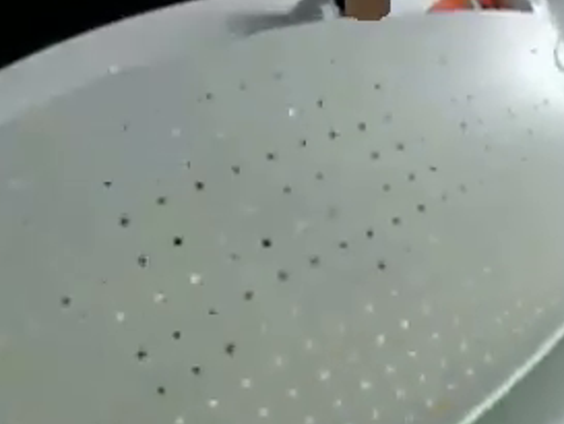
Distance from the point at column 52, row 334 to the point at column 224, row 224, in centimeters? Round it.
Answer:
Best guess: 12 cm.
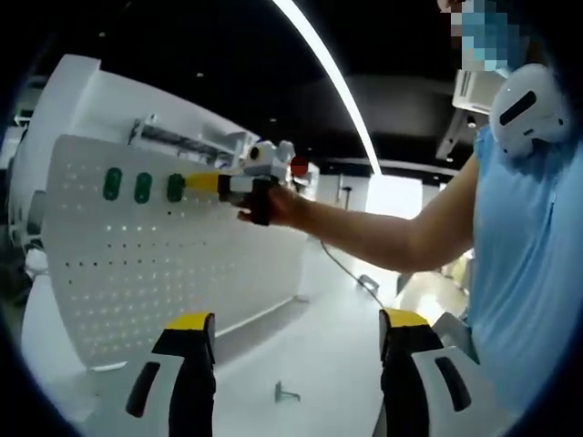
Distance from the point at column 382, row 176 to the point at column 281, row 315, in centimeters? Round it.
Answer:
Best guess: 568 cm.
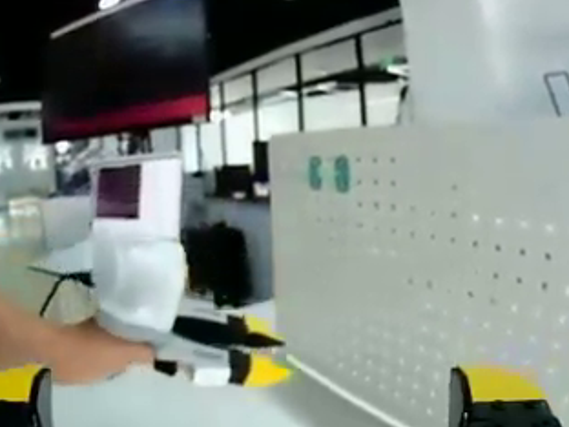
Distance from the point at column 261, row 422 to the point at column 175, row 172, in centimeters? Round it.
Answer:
Best guess: 68 cm.
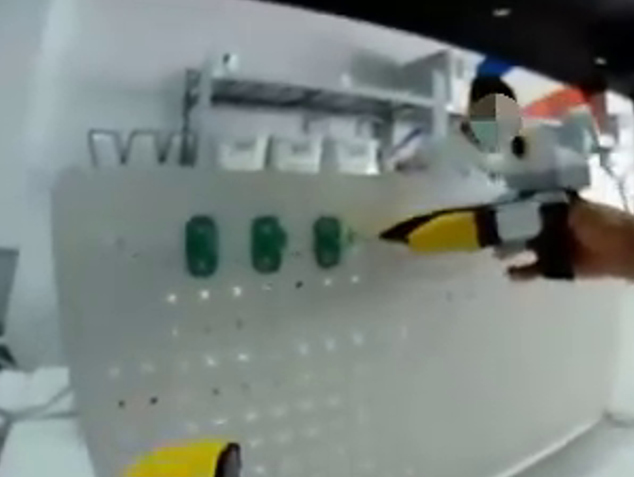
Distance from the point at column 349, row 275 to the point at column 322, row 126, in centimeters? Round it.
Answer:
Best guess: 278 cm.
